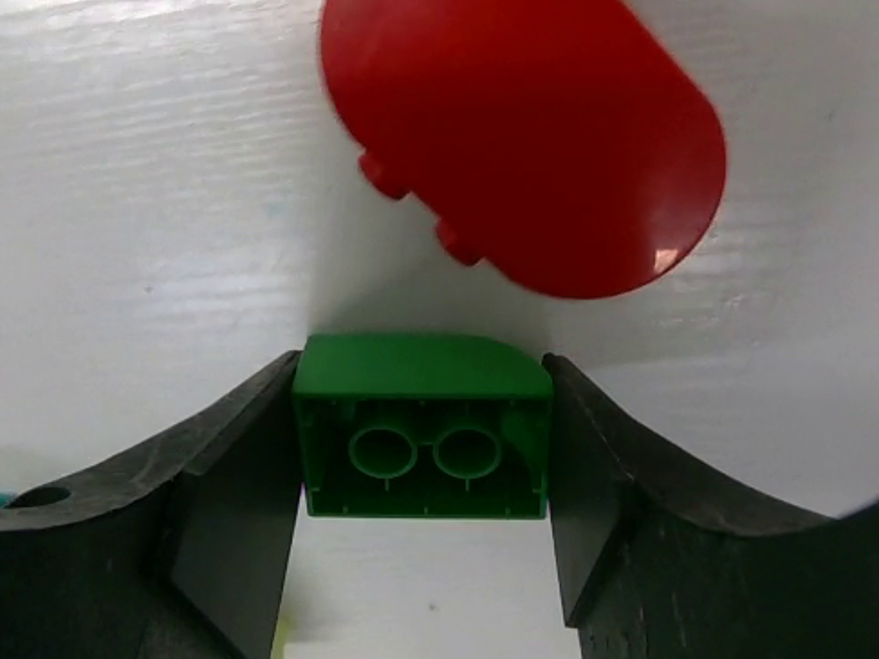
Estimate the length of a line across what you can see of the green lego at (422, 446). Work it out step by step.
Real size ≈ 3.6 cm
Endpoints: (422, 334), (422, 517)
Size in pixels = 517 − 334 = 183 px
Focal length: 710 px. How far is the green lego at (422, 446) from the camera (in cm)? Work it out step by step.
Distance from the camera = focal length × real size ÷ size in pixels = 710 × 3.6 ÷ 183 = 14.0 cm
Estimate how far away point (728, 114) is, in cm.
12.6
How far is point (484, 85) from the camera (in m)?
0.094
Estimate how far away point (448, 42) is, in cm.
9.1
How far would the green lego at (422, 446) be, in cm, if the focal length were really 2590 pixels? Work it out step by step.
Distance from the camera = focal length × real size ÷ size in pixels = 2590 × 3.6 ÷ 183 = 51.0 cm
